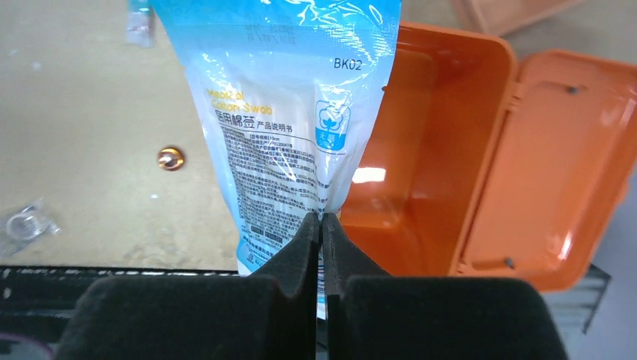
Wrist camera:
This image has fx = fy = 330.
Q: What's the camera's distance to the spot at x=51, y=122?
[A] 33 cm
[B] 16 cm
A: [A] 33 cm
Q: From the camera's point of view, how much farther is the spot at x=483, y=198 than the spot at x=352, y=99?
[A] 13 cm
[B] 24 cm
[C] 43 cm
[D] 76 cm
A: [A] 13 cm
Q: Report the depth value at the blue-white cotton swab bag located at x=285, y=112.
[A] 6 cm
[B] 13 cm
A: [B] 13 cm
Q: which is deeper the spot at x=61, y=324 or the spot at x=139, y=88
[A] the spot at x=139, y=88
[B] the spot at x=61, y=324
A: [B] the spot at x=61, y=324
